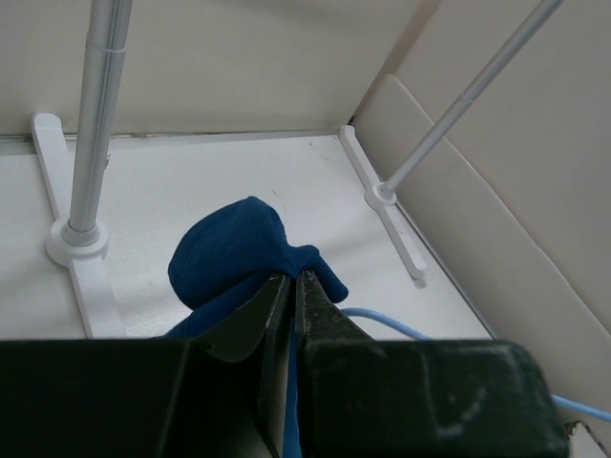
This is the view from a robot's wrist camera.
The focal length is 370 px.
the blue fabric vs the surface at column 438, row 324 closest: The blue fabric.
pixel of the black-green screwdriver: No black-green screwdriver in this image.
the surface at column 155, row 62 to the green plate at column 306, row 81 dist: Not visible.
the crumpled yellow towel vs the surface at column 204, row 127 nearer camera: Not visible.
